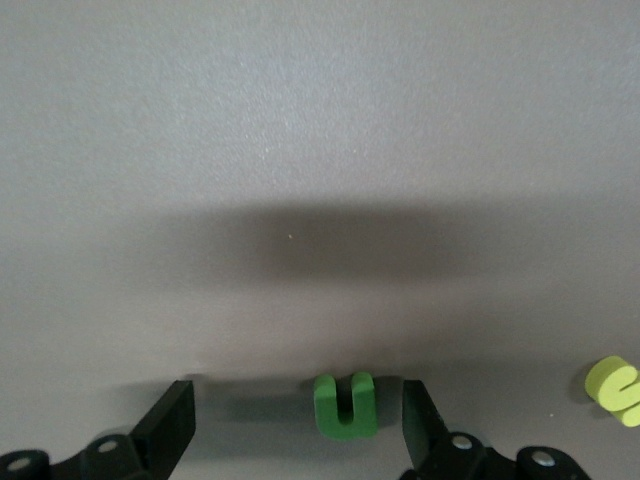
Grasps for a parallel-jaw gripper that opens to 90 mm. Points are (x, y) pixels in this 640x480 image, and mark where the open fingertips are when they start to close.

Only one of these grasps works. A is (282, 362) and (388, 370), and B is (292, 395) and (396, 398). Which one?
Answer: B

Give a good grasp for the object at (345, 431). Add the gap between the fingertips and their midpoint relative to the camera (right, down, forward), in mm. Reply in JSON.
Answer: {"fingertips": [[287, 412], [404, 397]], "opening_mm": 46, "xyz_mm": [9, 63, 151]}

